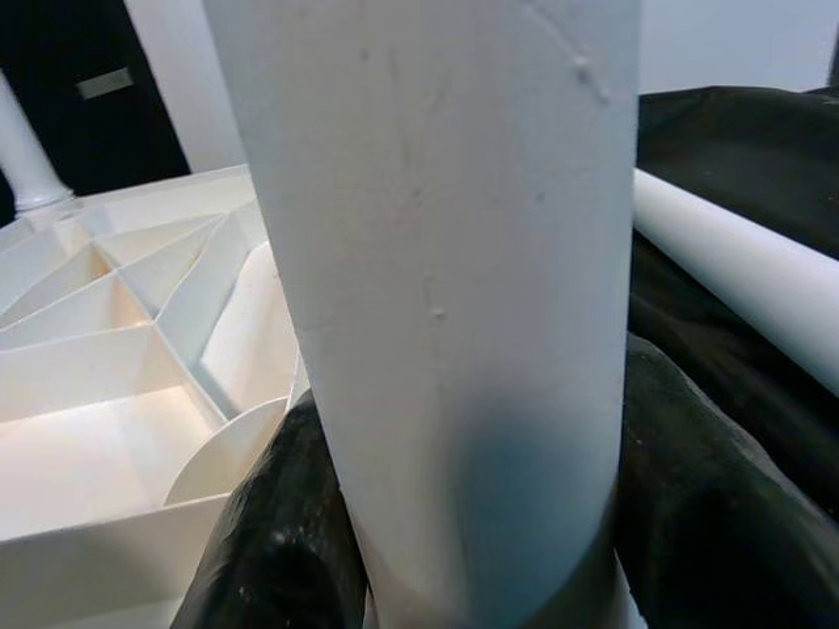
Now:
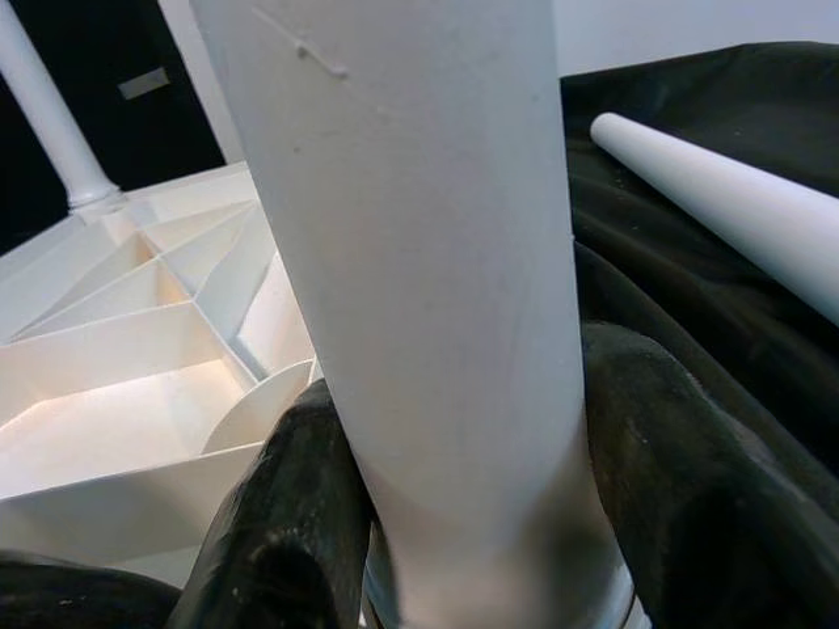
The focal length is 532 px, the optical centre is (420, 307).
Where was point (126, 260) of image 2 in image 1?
[79, 273]
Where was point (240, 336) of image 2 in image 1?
[203, 361]
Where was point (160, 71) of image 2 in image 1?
[123, 71]
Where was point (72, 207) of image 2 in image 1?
[19, 211]
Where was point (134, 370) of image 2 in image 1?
[85, 395]
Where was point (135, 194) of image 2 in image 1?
[90, 200]
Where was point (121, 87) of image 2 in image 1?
[79, 85]
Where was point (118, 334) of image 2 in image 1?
[69, 357]
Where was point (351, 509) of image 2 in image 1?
on the gripper
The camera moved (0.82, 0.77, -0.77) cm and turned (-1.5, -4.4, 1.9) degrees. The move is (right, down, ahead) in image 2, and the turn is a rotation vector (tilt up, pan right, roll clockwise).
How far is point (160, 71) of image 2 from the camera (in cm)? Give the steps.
In image 1: (123, 71)
Lens distortion: small
Without the rotation = (123, 71) rotated by (1.5, 4.4, -1.9) degrees = (164, 73)
Parallax in x = 164 - 160 = 4 px, too small to triangulate
Depth by eye ≈ 80.6 cm
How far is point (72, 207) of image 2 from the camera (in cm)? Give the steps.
In image 1: (19, 211)
Lens distortion: small
Without the rotation = (19, 211) rotated by (1.5, 4.4, -1.9) degrees = (75, 214)
Parallax in y = 214 - 207 = 7 px, too small to triangulate
Depth by eye ≈ 47.7 cm
